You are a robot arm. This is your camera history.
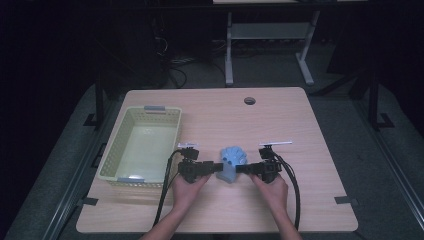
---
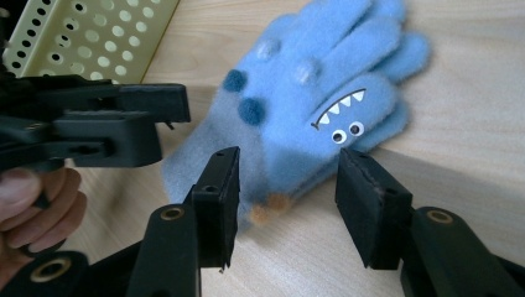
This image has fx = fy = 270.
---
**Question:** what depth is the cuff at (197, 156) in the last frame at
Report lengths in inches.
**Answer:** 5.3

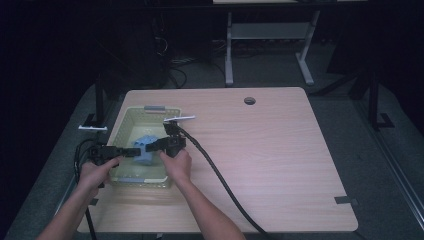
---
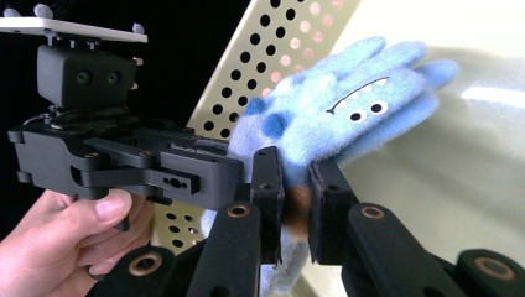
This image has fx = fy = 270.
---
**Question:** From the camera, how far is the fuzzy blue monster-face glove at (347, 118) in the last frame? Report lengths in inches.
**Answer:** 3.4

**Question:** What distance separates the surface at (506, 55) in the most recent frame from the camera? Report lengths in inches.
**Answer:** 5.3

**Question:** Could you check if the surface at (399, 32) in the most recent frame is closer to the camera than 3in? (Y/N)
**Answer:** N.

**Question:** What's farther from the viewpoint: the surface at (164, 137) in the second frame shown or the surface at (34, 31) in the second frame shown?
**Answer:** surface at (34, 31) in the second frame shown

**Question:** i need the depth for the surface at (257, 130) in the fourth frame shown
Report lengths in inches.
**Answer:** 4.4

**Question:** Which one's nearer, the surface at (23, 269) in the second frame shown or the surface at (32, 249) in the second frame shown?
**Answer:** surface at (23, 269) in the second frame shown

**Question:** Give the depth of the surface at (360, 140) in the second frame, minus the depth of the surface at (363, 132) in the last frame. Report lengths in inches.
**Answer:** 0.9

